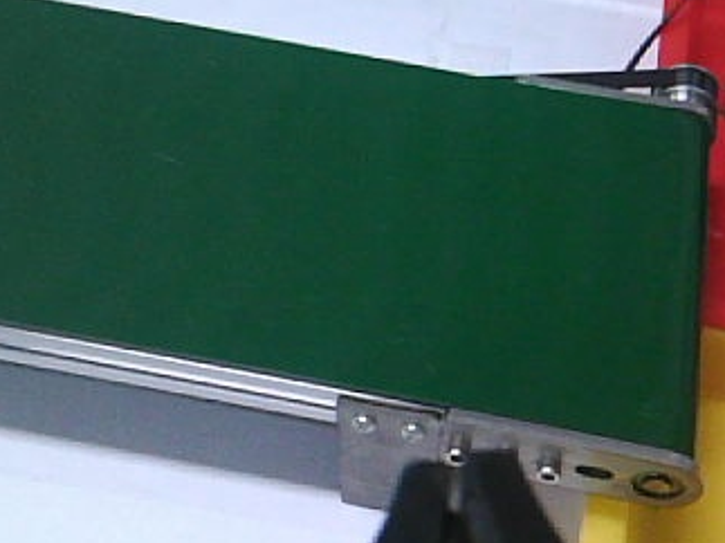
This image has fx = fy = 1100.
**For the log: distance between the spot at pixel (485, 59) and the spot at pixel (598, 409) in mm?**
Approx. 245 mm.

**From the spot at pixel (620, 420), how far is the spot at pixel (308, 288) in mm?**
Approx. 109 mm.

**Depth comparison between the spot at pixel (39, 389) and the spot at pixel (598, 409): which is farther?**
The spot at pixel (39, 389).

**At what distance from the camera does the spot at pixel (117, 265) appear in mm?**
Approx. 371 mm.

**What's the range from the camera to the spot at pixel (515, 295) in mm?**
Approx. 364 mm.

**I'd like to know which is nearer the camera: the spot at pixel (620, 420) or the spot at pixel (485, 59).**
The spot at pixel (620, 420).

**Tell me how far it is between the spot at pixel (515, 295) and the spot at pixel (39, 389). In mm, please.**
Approx. 184 mm.

